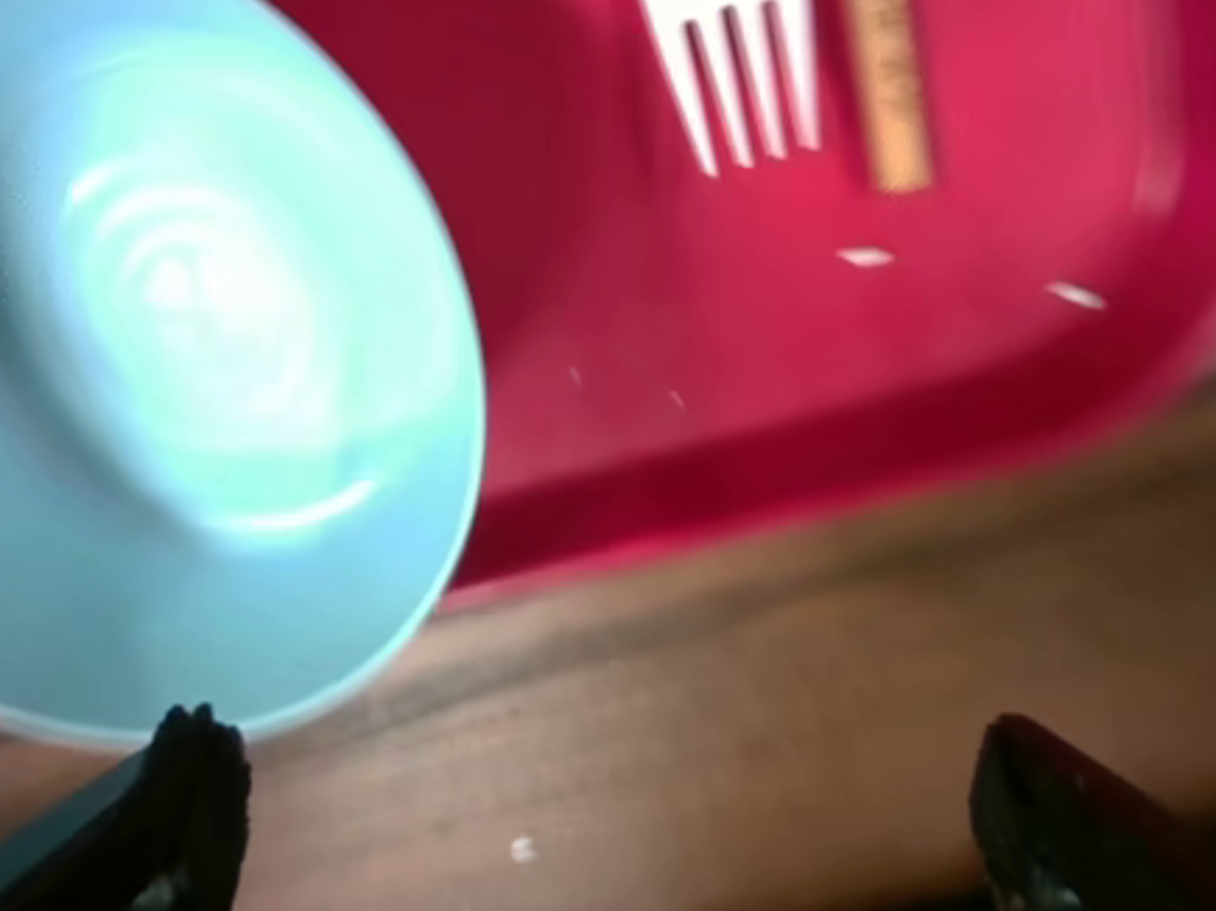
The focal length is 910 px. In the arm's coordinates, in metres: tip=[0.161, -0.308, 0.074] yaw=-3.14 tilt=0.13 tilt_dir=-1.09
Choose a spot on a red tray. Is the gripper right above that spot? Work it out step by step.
Red tray: pixel (974, 311)
Where the gripper would land: (630, 501)
Gap right in the image ≈ 0.057 m
Gap up in the image ≈ 0.034 m
Image right, in the arm's axes = (cos(yaw), sin(yaw)) = (cos(-3.14), sin(-3.14)) = (-1.000, -0.002)
Image up, in the arm's axes = (-sin(yaw), cos(yaw)) = (0.002, -1.000)
Move = gap right · image right + gap up · image up = 0.057 · (-1.000, -0.002) + 0.034 · (0.002, -1.000) = (-0.057, -0.034) m
Goal = tip + move = (0.161, -0.308) + (-0.057, -0.034) = (0.104, -0.342) m
Length of the move = √((-0.057)² + (-0.034)²) = 0.066 m
Lined up (within 0.02 m)? 0.066 ≥ 0.02, so no
